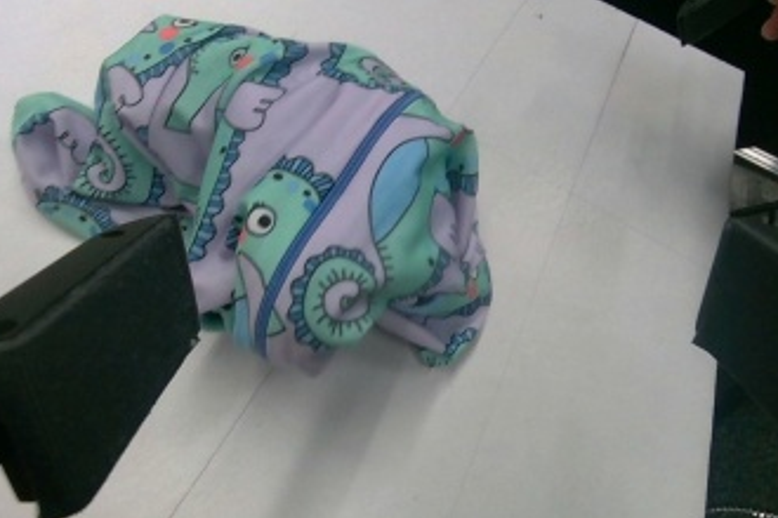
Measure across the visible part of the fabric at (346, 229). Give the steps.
Physical span ≈ 18.7 cm
Edges: (104, 63), (483, 323)
Apparent span = sqrt((483 - 104)^2 + (323 - 63)^2) = 460 px
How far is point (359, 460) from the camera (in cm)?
20.0
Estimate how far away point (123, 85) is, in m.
0.19
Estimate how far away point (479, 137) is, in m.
0.32
